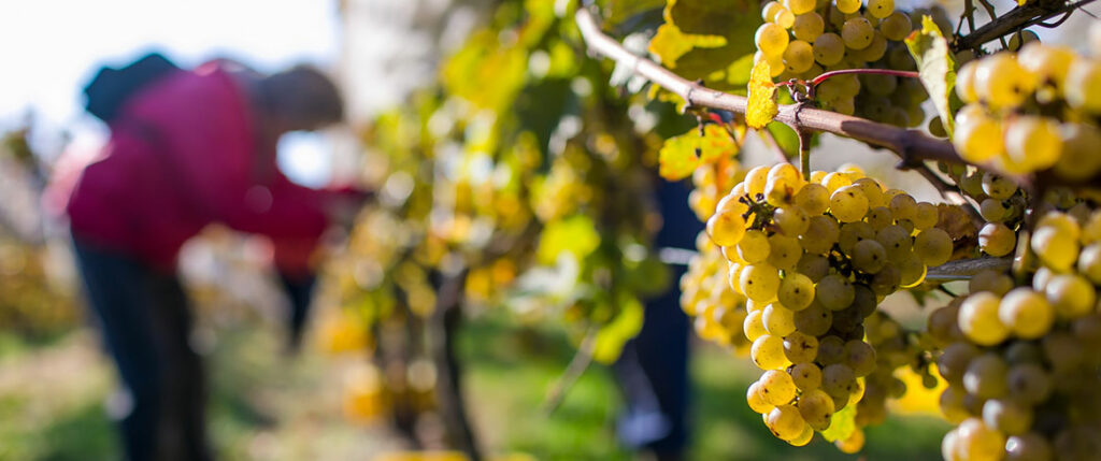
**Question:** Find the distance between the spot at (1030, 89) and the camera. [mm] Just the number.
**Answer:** 254

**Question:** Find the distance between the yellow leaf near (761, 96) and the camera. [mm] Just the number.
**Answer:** 359

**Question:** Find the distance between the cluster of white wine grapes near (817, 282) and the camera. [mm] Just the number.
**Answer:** 332

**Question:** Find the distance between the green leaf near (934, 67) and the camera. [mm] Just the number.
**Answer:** 322

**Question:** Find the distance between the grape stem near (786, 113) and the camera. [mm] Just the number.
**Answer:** 352

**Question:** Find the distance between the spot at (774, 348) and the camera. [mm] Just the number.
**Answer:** 347

